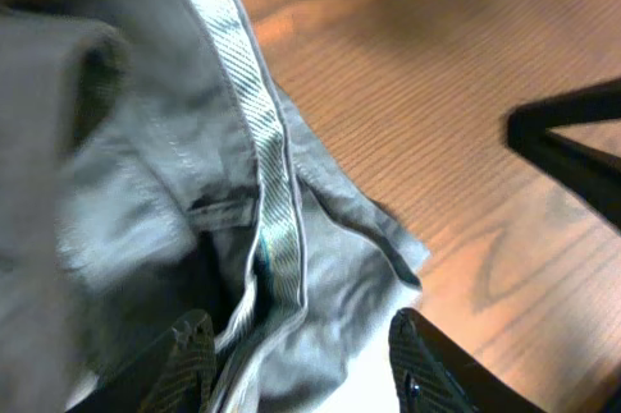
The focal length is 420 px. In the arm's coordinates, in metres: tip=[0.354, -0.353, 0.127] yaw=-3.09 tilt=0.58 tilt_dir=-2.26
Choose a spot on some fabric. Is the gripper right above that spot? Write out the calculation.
Fabric: pixel (124, 194)
Where the gripper would land: (205, 244)
Error right in the picture ≈ -0.036 m
Error up in the picture ≈ 0.024 m
Picture right, in the arm's axes = (cos(yaw), sin(yaw)) = (cos(-3.09), sin(-3.09)) = (-0.999, -0.052)
Picture up, in the arm's axes = (-sin(yaw), cos(yaw)) = (0.052, -0.999)
Move = error right * picture right + error up * picture up = -0.036 * (-0.999, -0.052) + 0.024 * (0.052, -0.999) = (0.037, -0.022) m
Target = tip + move = (0.354, -0.353) + (0.037, -0.022) = (0.391, -0.375) m
Length of the move = sqrt(0.037^2 + (-0.022)^2) = 0.043 m
Lined up (within 0.02 m)? 0.043 >= 0.02, so no
